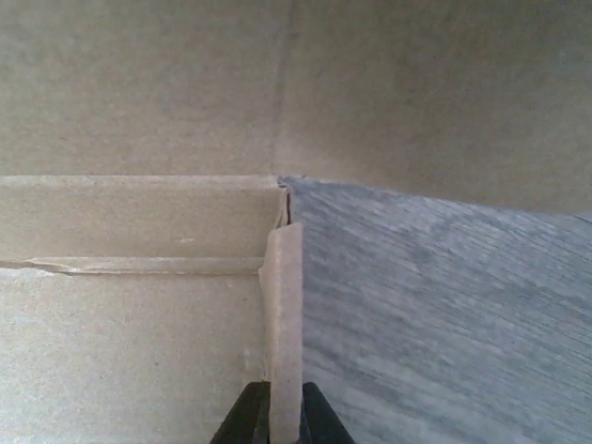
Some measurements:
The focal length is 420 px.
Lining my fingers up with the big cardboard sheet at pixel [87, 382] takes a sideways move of 2.2 inches left.
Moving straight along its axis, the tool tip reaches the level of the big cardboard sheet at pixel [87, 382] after 0.8 inches.
